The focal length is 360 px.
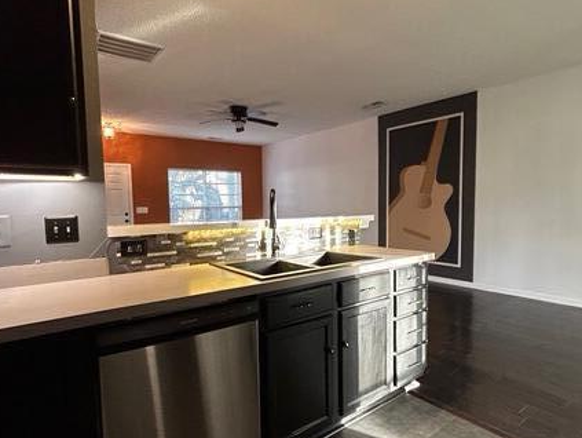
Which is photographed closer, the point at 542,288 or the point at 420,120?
the point at 542,288

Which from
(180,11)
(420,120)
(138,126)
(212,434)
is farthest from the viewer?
(138,126)

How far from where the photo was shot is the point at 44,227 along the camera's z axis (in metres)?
1.61

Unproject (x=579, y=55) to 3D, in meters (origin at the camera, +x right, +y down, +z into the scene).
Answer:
(2.94, -1.65, 3.62)

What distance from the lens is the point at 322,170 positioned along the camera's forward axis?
7.47 metres

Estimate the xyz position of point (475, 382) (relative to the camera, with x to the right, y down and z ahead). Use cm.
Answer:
(127, 113, 240)

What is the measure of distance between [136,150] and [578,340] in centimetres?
732

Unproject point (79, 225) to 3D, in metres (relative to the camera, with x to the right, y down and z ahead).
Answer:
(-0.97, 0.03, 1.67)

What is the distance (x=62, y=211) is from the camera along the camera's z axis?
1.64 metres

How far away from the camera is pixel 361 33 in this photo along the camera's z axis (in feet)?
10.4

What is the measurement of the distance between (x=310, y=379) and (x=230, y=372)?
456 millimetres

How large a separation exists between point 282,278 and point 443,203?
4.26 meters

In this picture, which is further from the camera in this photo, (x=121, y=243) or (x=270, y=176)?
(x=270, y=176)

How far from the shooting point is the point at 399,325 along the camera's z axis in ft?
7.12

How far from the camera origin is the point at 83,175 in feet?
4.79

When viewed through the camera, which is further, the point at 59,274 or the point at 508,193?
the point at 508,193

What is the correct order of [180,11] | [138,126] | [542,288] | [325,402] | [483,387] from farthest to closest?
[138,126]
[542,288]
[180,11]
[483,387]
[325,402]

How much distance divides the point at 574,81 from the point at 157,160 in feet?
22.3

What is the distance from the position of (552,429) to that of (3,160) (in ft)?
9.36

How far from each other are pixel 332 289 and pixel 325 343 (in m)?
0.27

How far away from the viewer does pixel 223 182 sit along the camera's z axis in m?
8.41

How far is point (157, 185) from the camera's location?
7.37 metres

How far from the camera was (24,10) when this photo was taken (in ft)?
4.16
